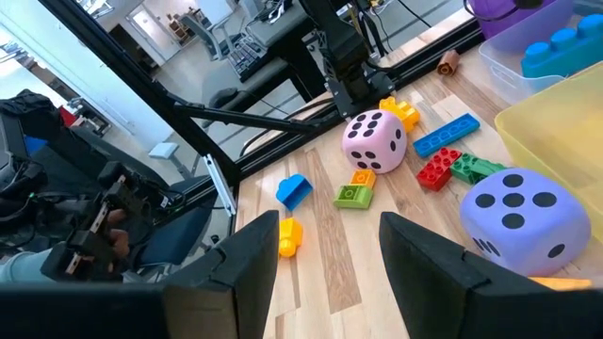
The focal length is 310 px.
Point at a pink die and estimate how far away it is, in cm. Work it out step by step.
Pixel: (375, 139)
Opposite edges: (343, 133), (406, 147)
Span in pixels = sqrt((406 - 343)^2 + (147 - 133)^2) = 65 px
Real span ≈ 10.7 cm
Distance from the camera = focal length * real span / span in pixels = 310 * 10.7 / 65 = 51.0 cm
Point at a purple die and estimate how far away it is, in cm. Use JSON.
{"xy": [513, 215], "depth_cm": 27.6}
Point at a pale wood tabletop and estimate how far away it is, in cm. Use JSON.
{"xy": [330, 254], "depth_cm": 46.1}
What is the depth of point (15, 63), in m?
3.678
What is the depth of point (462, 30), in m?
0.636
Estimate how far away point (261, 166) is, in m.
0.743
